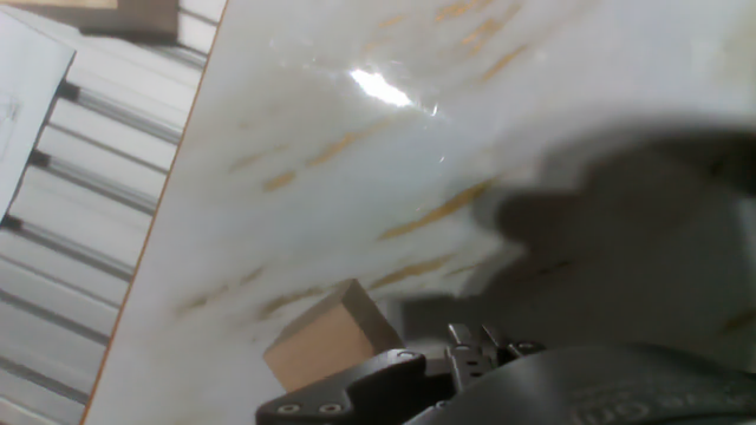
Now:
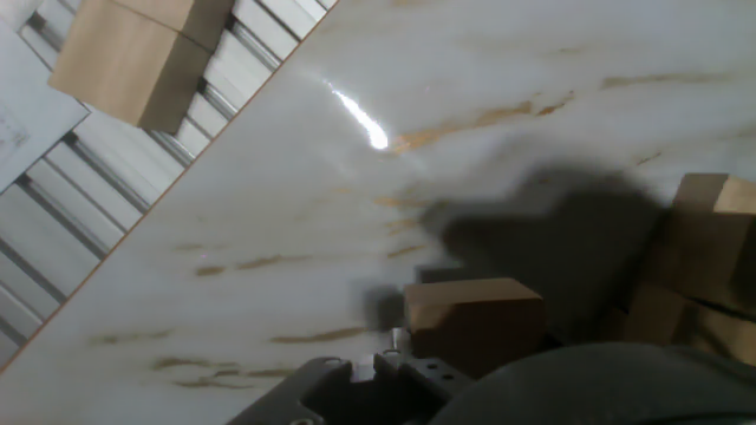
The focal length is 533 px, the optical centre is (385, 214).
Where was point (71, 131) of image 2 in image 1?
[65, 80]
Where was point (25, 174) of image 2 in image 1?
[36, 150]
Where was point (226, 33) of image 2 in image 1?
out of view
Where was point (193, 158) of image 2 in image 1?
[206, 56]
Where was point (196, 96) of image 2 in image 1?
out of view
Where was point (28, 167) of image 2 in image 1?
[35, 140]
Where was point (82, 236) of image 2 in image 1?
[122, 197]
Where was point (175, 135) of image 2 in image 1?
[176, 37]
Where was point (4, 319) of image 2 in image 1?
[76, 323]
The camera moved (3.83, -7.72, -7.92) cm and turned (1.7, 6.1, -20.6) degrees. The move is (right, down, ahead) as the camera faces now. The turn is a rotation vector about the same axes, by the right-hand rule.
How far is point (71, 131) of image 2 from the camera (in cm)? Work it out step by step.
Same point in image 1: (65, 80)
Lens distortion: small
Corrected for the turn = (65, 80) rotated by (-1.7, -6.1, 20.6) degrees = (58, -32)
Shift in y = -32 - 131 = -163 px
Pixels from centre = -32 - 214 = -246 px
Depth = (focal length × move down - pixels from centre × move ahead) / shift = (533 × (-7.72) - (-246) × (-7.92)) / (-163) = (-4114.76 - 1948.32) / (-163) = -6063.08 / (-163) = 37.2 cm
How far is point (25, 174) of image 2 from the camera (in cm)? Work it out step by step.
Same point in image 1: (36, 150)
Lens distortion: small
Corrected for the turn = (36, 150) rotated by (-1.7, -6.1, 20.6) degrees = (-1, 24)
Shift in y = 24 - 174 = -150 px
Pixels from centre = 24 - 214 = -190 px
Depth = (focal length × move down - pixels from centre × move ahead) / shift = (533 × (-7.72) - (-190) × (-7.92)) / (-150) = (-4114.76 - 1504.8) / (-150) = -5619.56 / (-150) = 37.5 cm
